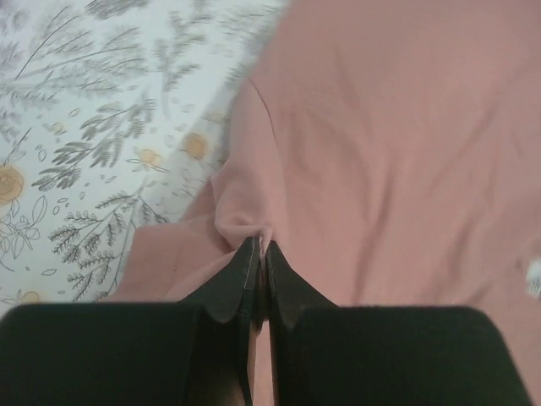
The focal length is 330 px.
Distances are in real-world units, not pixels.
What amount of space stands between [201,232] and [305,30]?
19.8 centimetres

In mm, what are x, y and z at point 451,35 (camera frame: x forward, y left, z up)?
(326, -187, 169)

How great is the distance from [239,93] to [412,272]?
0.234 meters

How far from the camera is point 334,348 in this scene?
1.22 inches

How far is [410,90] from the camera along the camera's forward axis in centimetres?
31.5

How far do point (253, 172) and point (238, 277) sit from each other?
0.454 ft

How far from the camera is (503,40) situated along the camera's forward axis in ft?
1.127

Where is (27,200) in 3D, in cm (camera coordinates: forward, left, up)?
(24.4, 17.6, 0.4)

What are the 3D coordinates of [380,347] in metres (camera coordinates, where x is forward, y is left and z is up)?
(0.031, -0.011, -0.013)

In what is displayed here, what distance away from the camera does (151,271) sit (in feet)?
0.768

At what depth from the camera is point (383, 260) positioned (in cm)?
31.2

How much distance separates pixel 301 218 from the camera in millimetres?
291

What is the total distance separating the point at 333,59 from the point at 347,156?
8.8 centimetres

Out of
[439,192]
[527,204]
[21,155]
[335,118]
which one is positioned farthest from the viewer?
[527,204]

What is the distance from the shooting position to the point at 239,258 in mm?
116

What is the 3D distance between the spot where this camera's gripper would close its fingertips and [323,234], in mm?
157

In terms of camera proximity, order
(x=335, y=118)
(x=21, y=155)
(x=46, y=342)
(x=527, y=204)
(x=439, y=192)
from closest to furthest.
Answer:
(x=46, y=342) < (x=21, y=155) < (x=335, y=118) < (x=439, y=192) < (x=527, y=204)

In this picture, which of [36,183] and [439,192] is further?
[439,192]

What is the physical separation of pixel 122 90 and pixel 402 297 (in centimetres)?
30.9

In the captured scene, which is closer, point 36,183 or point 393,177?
point 36,183

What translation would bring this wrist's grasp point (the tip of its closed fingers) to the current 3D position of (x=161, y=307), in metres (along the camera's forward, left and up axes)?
(-0.116, 0.009, 0.008)

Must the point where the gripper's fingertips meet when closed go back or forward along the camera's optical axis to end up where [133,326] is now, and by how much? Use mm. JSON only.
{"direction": "back", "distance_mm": 117}

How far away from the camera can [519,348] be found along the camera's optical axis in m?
0.350

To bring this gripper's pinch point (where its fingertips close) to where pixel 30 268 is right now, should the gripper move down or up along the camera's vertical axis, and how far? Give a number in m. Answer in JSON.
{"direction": "down", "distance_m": 0.029}

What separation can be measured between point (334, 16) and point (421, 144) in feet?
0.474

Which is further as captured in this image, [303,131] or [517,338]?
[517,338]

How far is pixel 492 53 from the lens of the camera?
13.40 inches
